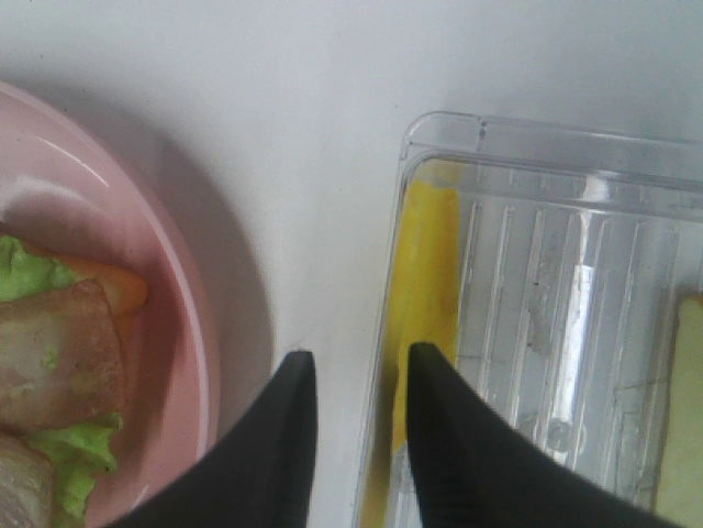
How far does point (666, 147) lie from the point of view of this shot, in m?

0.186

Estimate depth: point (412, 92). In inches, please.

7.5

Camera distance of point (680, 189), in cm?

18.6

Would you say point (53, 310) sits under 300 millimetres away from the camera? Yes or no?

Yes

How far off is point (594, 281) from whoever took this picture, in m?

0.190

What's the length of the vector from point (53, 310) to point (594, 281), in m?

0.177

